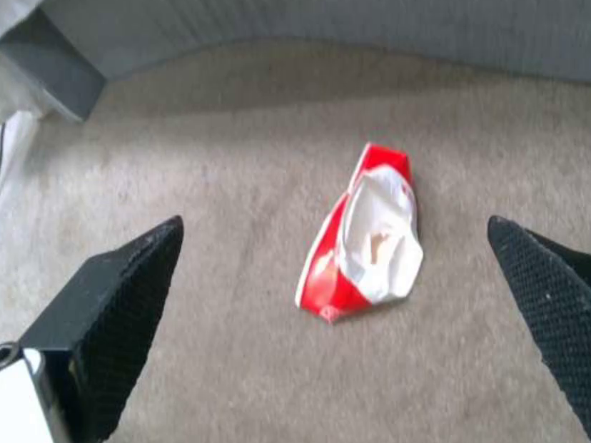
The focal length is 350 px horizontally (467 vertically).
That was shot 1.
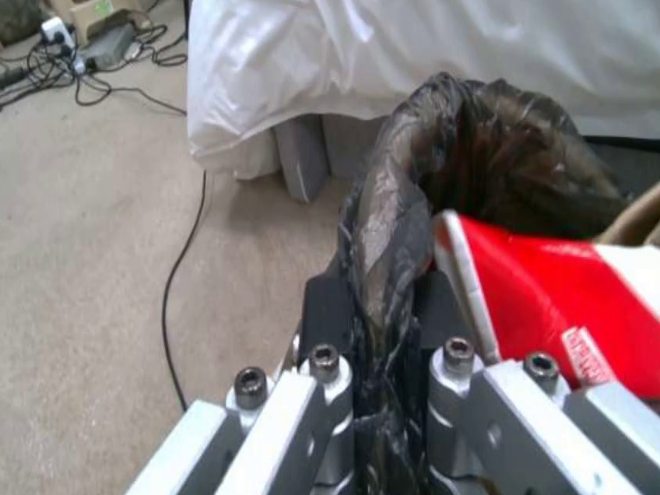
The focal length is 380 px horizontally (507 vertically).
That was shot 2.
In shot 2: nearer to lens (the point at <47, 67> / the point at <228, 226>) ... the point at <228, 226>
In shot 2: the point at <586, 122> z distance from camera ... 0.489 metres
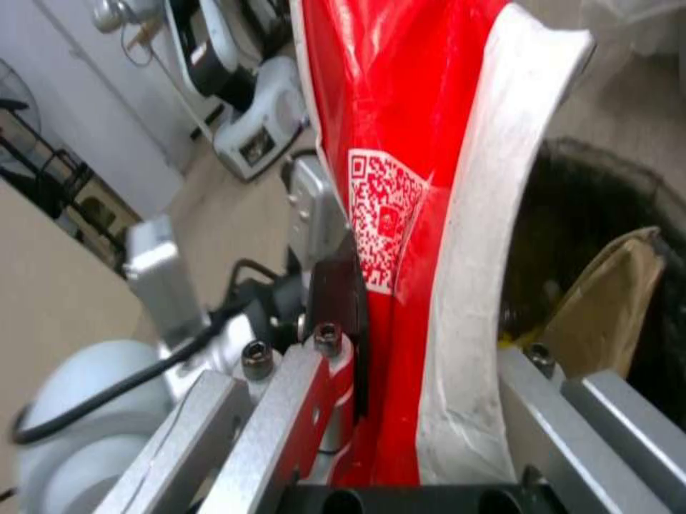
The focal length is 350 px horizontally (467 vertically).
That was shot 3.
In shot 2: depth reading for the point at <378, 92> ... 0.611 metres
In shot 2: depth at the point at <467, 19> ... 0.484 metres
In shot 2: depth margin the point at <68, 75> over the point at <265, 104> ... 0.939 metres
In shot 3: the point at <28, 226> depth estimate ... 1.598 metres
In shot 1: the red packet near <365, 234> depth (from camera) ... 0.352 metres
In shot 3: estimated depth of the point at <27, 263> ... 1.532 metres
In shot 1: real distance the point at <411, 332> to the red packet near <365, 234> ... 0.086 metres
